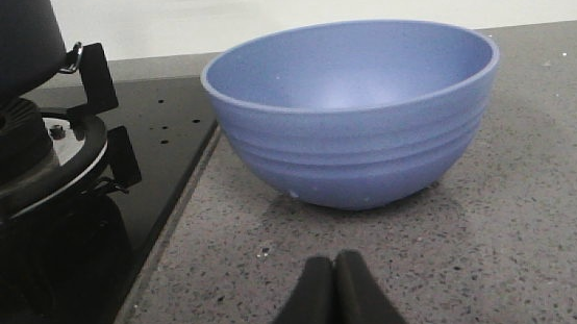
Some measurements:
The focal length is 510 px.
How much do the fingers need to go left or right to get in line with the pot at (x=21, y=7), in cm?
Looks like 16.5 cm left.
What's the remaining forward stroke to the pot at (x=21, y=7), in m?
Roughly 0.186 m ahead of the tips.
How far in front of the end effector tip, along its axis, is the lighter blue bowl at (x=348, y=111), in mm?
90 mm in the pointing direction.
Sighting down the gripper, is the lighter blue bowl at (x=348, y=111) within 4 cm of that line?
yep
